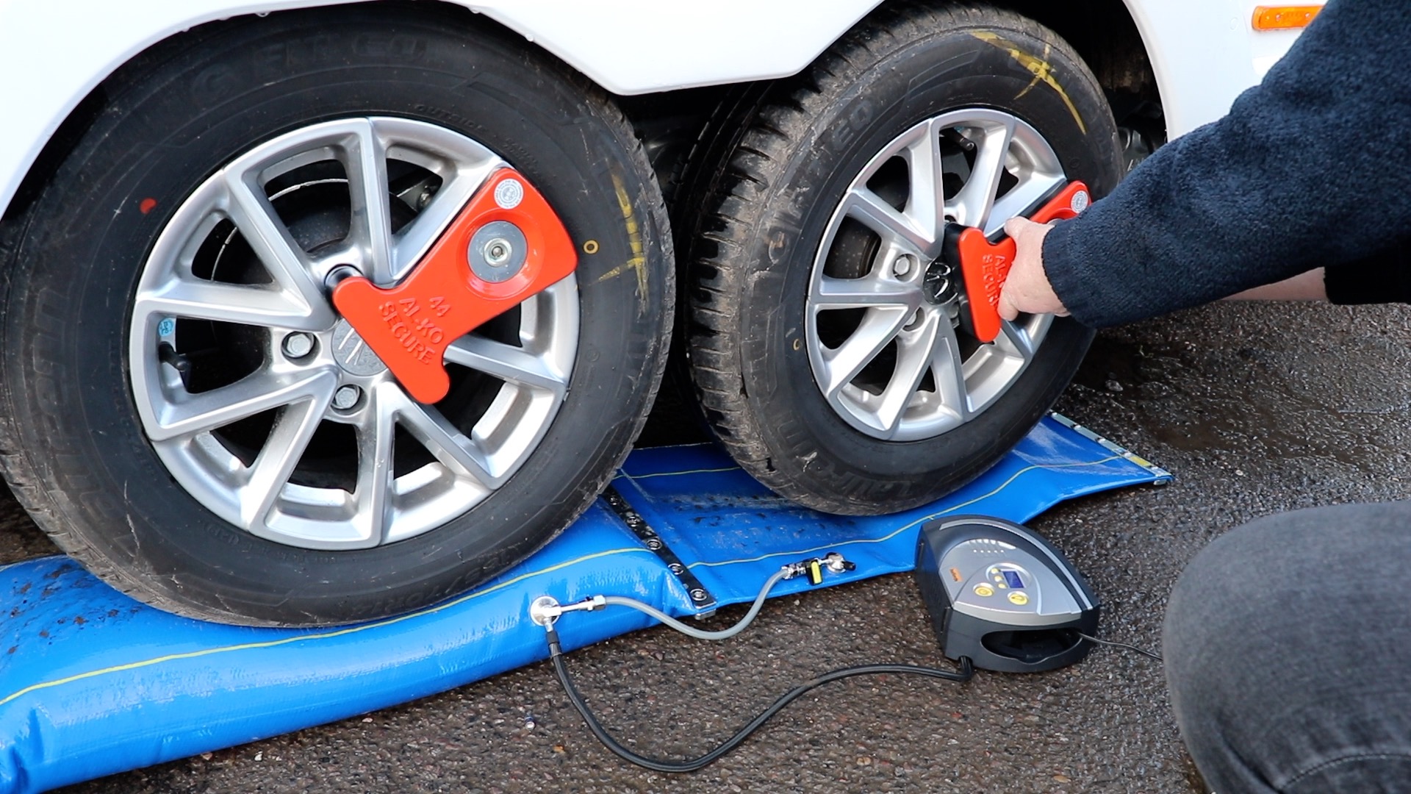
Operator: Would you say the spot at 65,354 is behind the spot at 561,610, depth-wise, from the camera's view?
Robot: no
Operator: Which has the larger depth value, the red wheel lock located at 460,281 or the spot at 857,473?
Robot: spot at 857,473
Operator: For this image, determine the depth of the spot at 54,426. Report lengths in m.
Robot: 1.20
